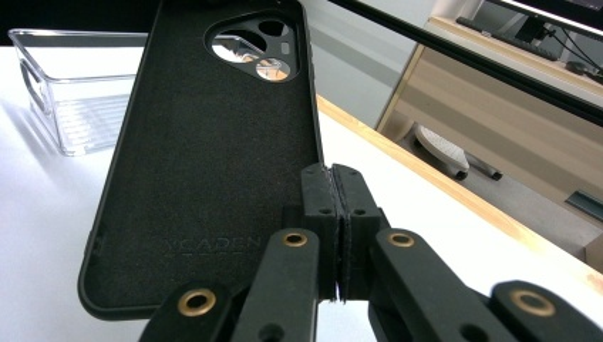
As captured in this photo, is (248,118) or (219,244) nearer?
(219,244)

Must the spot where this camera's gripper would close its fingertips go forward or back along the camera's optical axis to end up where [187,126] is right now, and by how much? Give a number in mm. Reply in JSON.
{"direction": "forward", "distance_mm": 27}

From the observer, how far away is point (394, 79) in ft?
4.676

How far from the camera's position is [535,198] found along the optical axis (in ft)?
6.274

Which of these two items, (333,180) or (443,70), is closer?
(333,180)

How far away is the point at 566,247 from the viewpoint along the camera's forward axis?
61.92 inches

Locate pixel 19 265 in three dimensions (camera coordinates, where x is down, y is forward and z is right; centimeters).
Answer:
(5.9, 19.3, -17.7)

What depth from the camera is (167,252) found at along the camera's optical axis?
9.6cm

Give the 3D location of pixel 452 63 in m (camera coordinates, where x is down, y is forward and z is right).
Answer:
(-0.447, 1.280, 0.632)

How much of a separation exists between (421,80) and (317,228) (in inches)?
58.06

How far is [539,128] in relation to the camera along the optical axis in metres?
1.162

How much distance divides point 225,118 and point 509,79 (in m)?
1.036

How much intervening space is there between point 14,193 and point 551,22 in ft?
6.024

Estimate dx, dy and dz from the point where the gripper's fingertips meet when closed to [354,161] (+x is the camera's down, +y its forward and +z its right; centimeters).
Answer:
(-1.9, 30.3, 6.3)

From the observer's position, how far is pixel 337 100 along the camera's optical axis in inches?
64.83

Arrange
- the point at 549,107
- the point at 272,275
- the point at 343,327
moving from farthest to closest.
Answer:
the point at 549,107
the point at 343,327
the point at 272,275

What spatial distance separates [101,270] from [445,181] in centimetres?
48.7

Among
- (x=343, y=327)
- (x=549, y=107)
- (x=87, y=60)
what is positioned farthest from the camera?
(x=549, y=107)

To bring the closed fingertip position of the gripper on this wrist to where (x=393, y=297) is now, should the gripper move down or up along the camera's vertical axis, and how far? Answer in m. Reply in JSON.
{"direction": "down", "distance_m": 0.019}

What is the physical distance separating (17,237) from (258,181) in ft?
0.638

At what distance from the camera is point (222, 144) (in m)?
0.136

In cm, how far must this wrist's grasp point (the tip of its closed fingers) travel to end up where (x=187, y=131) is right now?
6.8

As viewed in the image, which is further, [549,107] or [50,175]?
[549,107]

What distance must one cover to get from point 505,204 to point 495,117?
735 mm

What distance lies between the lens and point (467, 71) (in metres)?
1.257

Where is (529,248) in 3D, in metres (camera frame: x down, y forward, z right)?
(0.103, 0.408, 0.304)

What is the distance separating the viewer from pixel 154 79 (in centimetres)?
15.7
